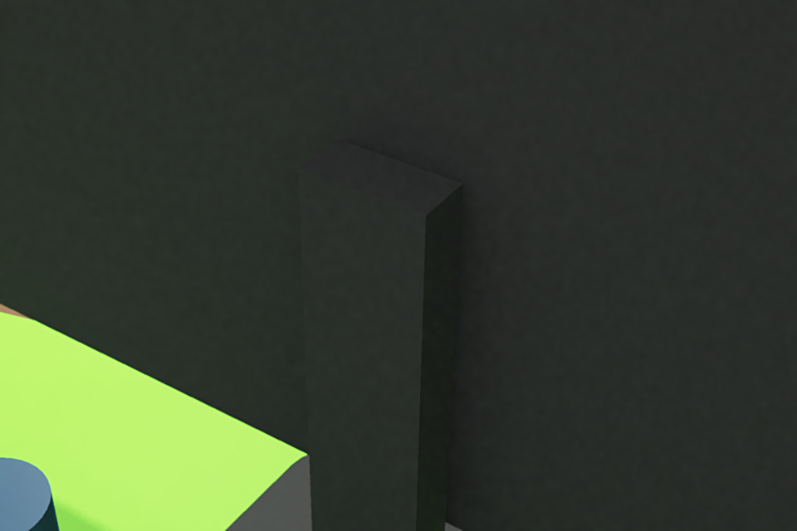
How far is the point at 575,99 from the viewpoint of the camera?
16.60 inches

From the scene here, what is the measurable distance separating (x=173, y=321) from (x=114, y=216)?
0.06 meters

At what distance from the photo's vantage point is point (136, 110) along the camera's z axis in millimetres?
549

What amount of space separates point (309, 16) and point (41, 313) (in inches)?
11.14

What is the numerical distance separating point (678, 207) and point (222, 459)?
0.40 metres

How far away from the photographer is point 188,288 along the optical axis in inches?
23.31

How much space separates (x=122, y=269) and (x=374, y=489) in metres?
0.17

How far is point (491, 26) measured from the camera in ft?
1.40

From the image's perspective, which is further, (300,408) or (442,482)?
(300,408)

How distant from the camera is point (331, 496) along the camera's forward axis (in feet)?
1.85

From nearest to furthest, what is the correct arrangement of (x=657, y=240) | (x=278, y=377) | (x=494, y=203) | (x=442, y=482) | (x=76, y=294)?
(x=657, y=240) → (x=494, y=203) → (x=442, y=482) → (x=278, y=377) → (x=76, y=294)

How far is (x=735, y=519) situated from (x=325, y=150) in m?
0.20

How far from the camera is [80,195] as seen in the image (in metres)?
0.60

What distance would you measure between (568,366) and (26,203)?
295 millimetres

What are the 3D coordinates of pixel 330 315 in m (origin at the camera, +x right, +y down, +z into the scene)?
(-0.027, 0.020, 0.504)

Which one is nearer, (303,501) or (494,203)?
(494,203)

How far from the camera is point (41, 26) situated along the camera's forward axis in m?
0.56

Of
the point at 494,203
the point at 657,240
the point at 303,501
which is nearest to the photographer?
the point at 657,240

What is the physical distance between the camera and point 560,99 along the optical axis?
42.5 centimetres

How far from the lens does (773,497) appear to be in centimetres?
45.9

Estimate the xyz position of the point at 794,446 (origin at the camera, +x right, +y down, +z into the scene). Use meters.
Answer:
(0.136, 0.062, 0.443)

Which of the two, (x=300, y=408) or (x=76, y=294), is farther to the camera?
(x=76, y=294)

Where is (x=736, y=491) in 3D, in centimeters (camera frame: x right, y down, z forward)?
(12.2, 8.2, 46.8)
